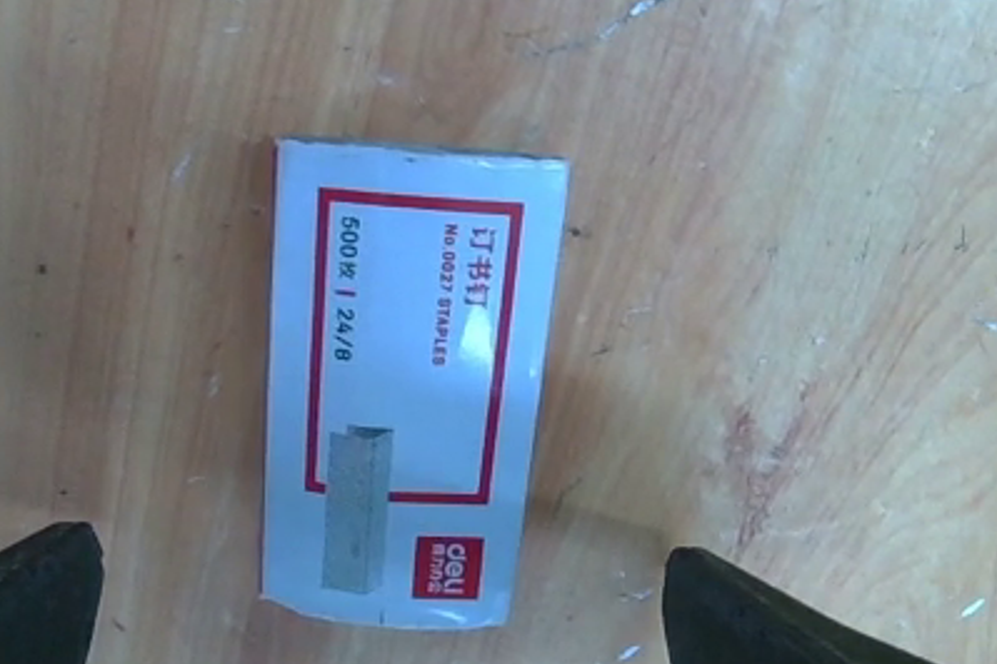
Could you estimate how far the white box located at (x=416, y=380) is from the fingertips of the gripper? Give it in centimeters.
I estimate 3.1cm.
